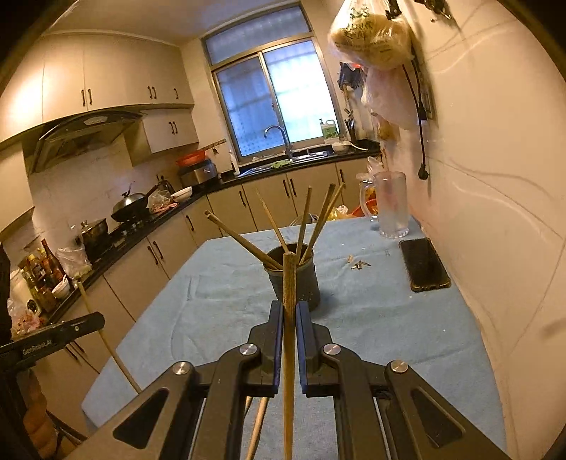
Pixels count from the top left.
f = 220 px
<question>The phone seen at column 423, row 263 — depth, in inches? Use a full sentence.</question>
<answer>In camera coordinates, the phone seen at column 423, row 263 has a depth of 14 in.</answer>
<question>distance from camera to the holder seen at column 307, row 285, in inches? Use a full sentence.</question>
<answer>The estimated depth of the holder seen at column 307, row 285 from the camera is 13 in.</answer>
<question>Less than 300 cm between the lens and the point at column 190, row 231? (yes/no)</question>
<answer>yes</answer>
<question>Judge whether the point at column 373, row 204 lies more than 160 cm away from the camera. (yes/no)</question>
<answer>no</answer>
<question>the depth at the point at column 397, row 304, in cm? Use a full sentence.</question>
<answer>Along the camera's viewing axis, the point at column 397, row 304 is 31 cm out.</answer>
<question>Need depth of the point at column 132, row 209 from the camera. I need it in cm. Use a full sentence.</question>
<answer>The range from the camera to the point at column 132, row 209 is 118 cm.</answer>
